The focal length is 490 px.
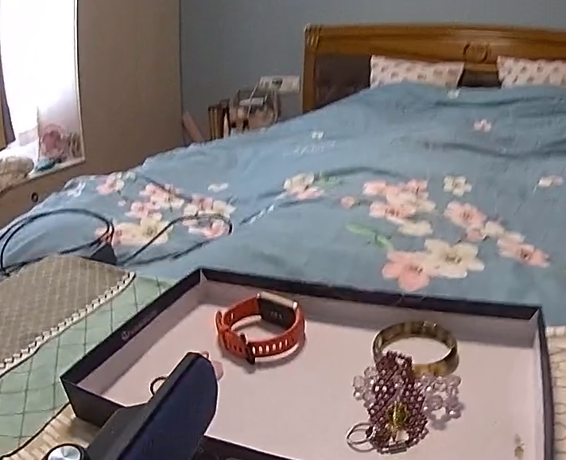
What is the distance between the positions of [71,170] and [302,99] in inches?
51.14

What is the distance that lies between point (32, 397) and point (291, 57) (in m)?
2.526

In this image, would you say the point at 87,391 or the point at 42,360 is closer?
the point at 87,391

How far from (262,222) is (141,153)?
226.9cm

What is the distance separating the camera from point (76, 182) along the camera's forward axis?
4.030 feet

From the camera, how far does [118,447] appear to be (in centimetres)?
7.9

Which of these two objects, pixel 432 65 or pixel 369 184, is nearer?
pixel 369 184

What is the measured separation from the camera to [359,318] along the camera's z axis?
15.06 inches

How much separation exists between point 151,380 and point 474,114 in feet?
5.655

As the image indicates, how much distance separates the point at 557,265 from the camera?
2.047 feet

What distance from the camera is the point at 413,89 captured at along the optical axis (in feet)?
6.464

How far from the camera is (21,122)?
2.422 meters

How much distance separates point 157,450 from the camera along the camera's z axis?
0.283 ft

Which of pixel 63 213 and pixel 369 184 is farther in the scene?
pixel 63 213

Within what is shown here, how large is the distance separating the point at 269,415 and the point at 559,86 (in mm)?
1925

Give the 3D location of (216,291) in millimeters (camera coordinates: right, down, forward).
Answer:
(-61, 55, 438)

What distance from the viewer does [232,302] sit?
0.430 m

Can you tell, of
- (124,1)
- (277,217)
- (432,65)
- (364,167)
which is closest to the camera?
(277,217)

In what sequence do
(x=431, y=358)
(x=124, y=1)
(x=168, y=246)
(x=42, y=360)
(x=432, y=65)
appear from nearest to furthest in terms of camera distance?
1. (x=431, y=358)
2. (x=42, y=360)
3. (x=168, y=246)
4. (x=432, y=65)
5. (x=124, y=1)

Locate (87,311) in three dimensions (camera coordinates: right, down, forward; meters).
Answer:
(-0.192, 0.076, 0.441)

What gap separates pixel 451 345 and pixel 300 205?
50.2 cm

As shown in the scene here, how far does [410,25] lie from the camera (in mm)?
2173

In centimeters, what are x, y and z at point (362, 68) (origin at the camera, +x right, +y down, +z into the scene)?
(37.0, -79.7, 229.6)
